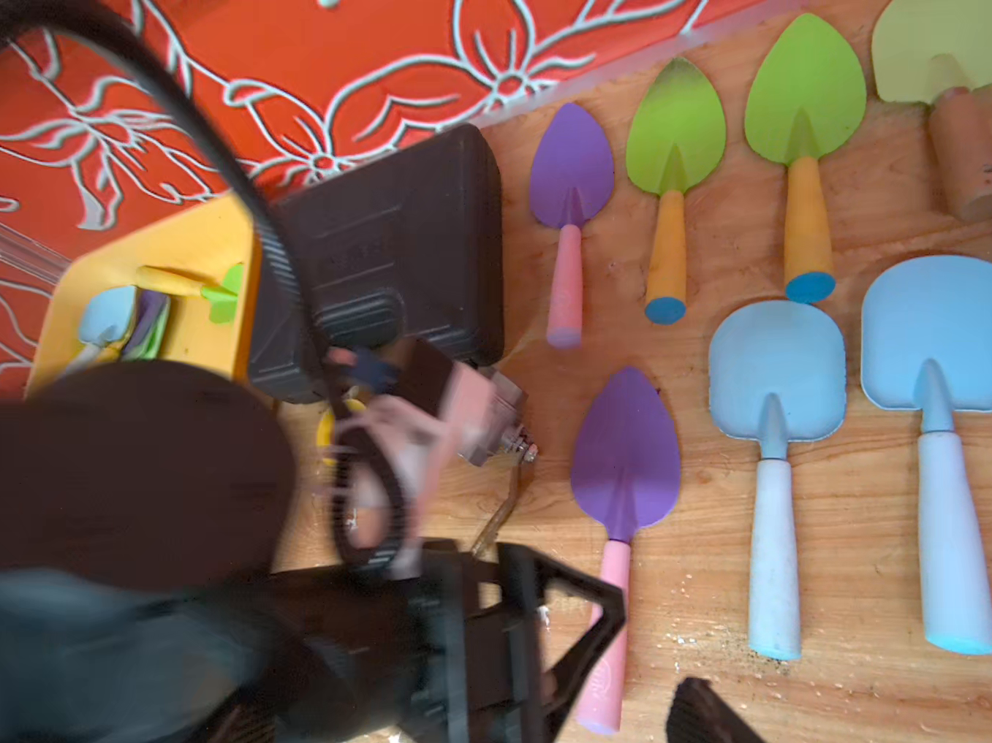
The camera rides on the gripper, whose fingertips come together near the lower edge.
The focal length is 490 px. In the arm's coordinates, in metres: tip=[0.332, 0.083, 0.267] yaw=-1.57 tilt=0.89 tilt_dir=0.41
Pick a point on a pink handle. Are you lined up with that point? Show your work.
Pink handle: pixel (567, 287)
Going straight down, the gripper lands at: (648, 641)
Error right in the picture ≈ -0.030 m
Error up in the picture ≈ 0.229 m
Picture right, in the arm's axes = (cos(yaw), sin(yaw)) = (cos(-1.57), sin(-1.57)) = (0.001, -1.000)
Picture up, in the arm's axes = (-sin(yaw), cos(yaw)) = (1.000, 0.001)
Move = error right · picture right + error up · picture up = -0.030 · (0.001, -1.000) + 0.229 · (1.000, 0.001) = (0.229, 0.030) m
Goal = tip + move = (0.332, 0.083) + (0.229, 0.030) = (0.561, 0.113) m
Distance to move = √(0.229² + 0.030²) = 0.231 m
Lined up (within 0.02 m)? 0.231 ≥ 0.02, so no
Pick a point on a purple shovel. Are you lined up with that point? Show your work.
Purple shovel: pixel (572, 172)
Going straight down, the gripper lands at: (648, 641)
Error right in the picture ≈ -0.025 m
Error up in the picture ≈ 0.347 m
Picture right, in the arm's axes = (cos(yaw), sin(yaw)) = (cos(-1.57), sin(-1.57)) = (0.001, -1.000)
Picture up, in the arm's axes = (-sin(yaw), cos(yaw)) = (1.000, 0.001)
Move = error right · picture right + error up · picture up = -0.025 · (0.001, -1.000) + 0.347 · (1.000, 0.001) = (0.347, 0.025) m
Goal = tip + move = (0.332, 0.083) + (0.347, 0.025) = (0.679, 0.108) m
Distance to move = √(0.347² + 0.025²) = 0.348 m
Lined up (within 0.02 m)? 0.348 ≥ 0.02, so no
